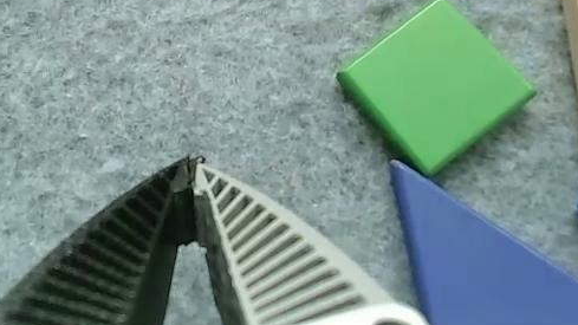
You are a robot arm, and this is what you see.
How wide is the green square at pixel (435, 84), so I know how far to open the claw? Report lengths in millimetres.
34 mm
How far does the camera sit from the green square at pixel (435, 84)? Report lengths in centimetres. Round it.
13 cm
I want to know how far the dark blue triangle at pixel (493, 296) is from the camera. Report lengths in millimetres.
121 mm
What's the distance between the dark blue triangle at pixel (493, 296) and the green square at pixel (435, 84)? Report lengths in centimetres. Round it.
5 cm
